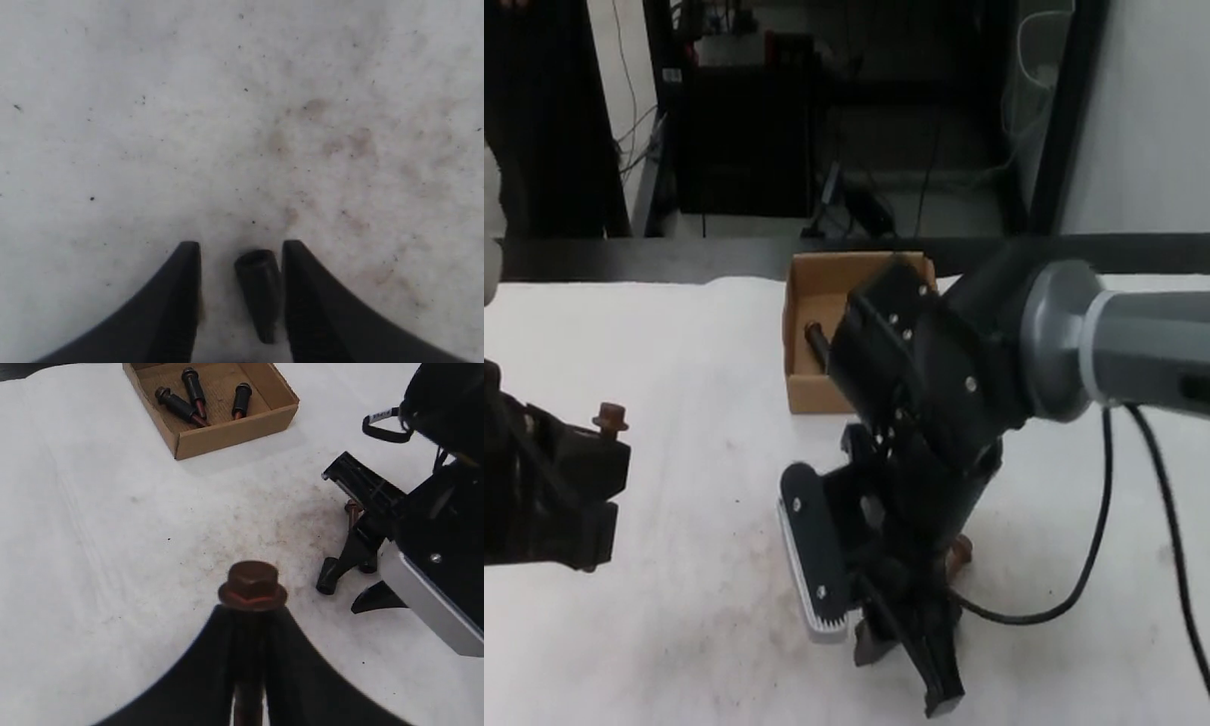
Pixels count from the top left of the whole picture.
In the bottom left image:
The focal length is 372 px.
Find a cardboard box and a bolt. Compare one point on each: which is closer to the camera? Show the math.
Cardboard box: at (234, 433), depth ≈ 41.2 cm
Bolt: at (251, 585), depth ≈ 10.3 cm
Comparison: 10.3 < 41.2
Closer to the camera: bolt
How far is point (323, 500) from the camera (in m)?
0.422
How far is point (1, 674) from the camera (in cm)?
27.2
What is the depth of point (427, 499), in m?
0.227
